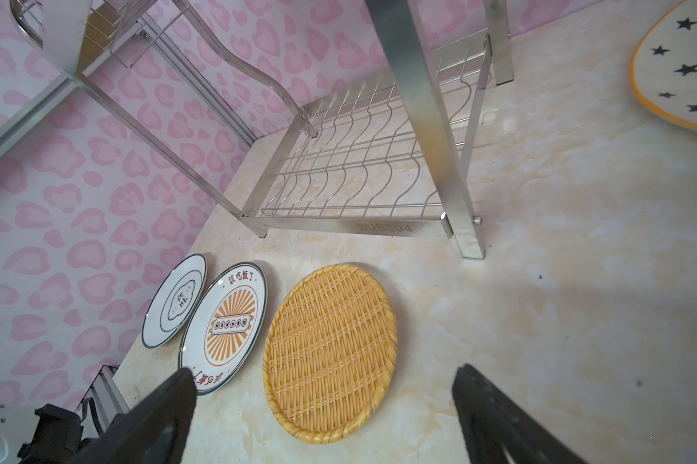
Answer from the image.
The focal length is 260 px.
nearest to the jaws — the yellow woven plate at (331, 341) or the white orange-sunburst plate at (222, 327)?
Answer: The yellow woven plate.
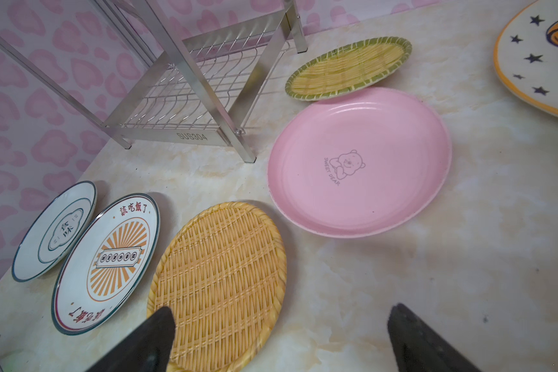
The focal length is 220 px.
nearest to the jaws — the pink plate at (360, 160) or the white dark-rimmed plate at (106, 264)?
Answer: The pink plate.
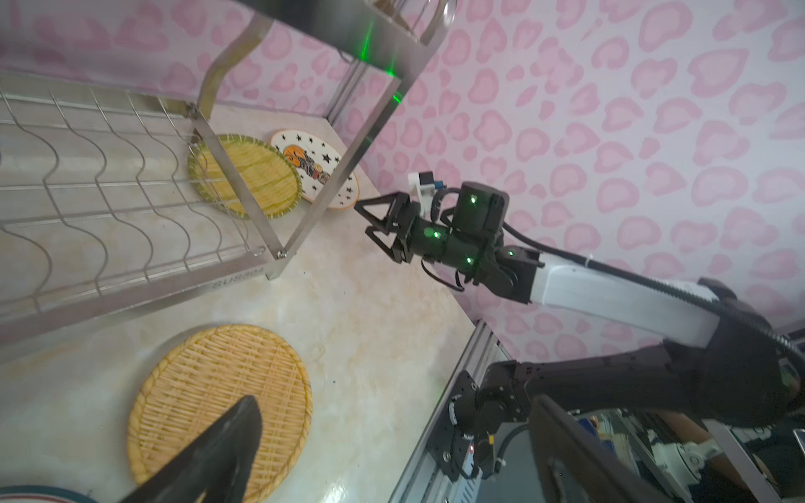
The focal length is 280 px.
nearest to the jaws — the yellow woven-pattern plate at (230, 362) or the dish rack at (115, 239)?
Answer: The yellow woven-pattern plate.
